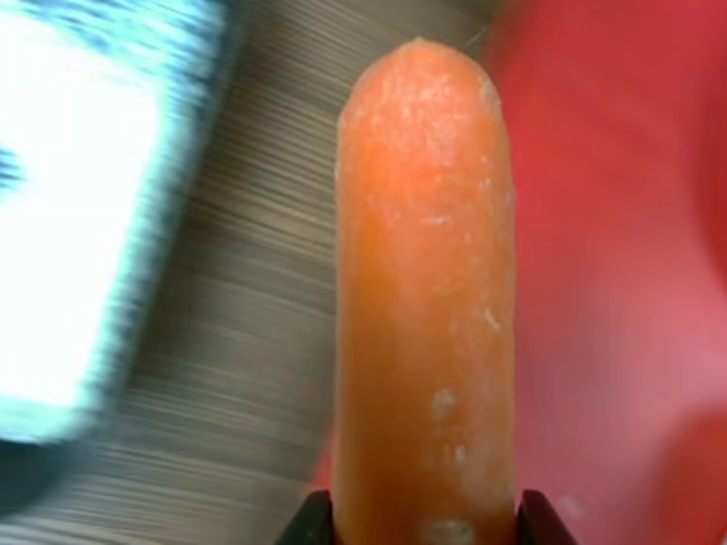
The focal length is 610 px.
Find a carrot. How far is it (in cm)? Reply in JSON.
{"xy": [425, 194], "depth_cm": 7.3}
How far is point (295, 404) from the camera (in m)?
0.227
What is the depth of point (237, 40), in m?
0.198
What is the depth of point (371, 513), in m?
0.077
